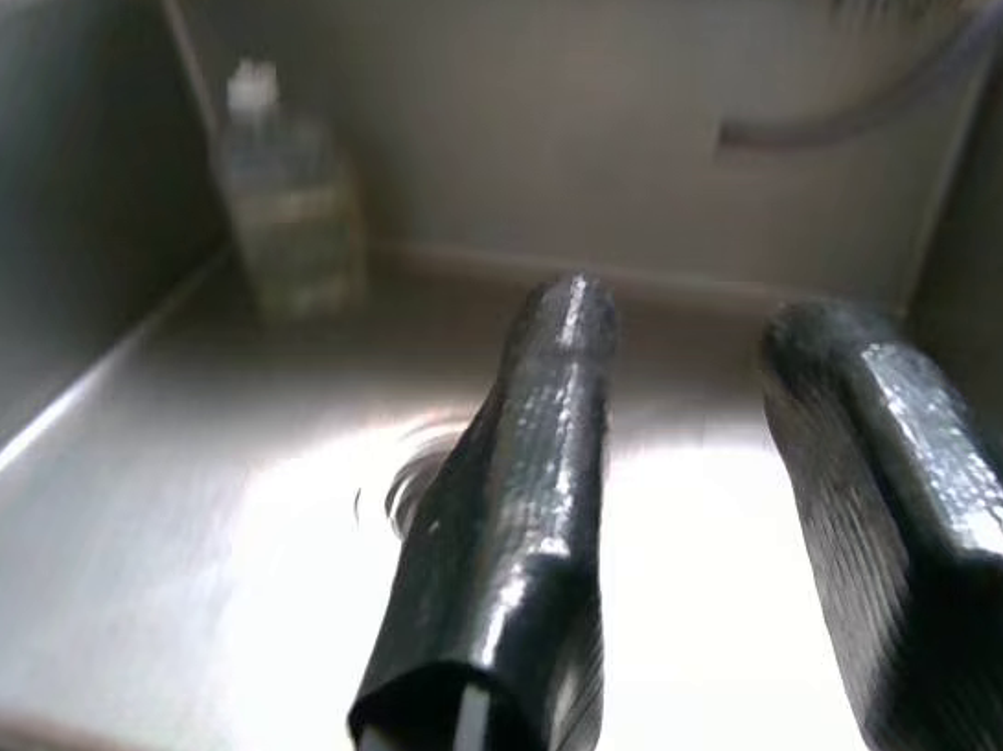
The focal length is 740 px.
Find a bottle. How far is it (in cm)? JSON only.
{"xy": [282, 219], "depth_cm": 48.2}
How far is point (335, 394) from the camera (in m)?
0.46
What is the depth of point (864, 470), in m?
0.07
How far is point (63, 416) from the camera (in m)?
0.44
